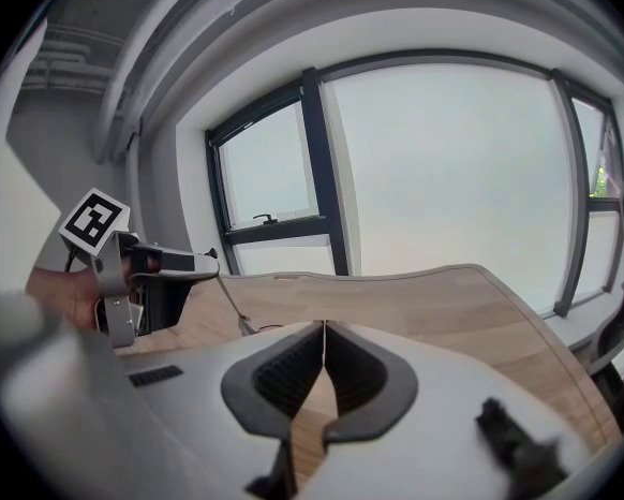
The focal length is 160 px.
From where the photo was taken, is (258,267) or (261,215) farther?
(258,267)

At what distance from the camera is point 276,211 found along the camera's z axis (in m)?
1.057

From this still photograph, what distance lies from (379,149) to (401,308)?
764 mm

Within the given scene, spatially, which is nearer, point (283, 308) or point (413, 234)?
point (283, 308)

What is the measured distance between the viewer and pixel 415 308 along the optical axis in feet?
0.985

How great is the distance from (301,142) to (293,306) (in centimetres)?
88.7

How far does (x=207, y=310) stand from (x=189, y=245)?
77.2 centimetres

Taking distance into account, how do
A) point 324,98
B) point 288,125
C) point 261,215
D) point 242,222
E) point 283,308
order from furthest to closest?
point 242,222
point 261,215
point 288,125
point 324,98
point 283,308

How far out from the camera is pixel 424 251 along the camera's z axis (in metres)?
0.754

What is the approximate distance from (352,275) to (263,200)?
0.767 m

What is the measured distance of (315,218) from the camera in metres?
0.880

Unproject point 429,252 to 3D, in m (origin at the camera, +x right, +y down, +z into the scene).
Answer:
(0.627, 0.020, 0.742)

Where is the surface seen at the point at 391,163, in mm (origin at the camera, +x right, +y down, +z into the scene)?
(401, -437, 696)

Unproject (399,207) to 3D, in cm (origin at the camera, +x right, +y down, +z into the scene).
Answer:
(44.9, -21.7, 74.6)

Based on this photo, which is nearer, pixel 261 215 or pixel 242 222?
pixel 261 215

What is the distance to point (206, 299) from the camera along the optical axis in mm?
547

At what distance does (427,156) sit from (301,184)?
2.316ft

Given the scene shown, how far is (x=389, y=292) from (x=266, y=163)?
102.8 cm

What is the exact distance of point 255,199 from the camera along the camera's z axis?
109.0cm

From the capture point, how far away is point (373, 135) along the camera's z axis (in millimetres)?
687

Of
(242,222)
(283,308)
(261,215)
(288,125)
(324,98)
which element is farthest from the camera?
(242,222)

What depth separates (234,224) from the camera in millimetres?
1230

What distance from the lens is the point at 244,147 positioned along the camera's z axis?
3.262 feet
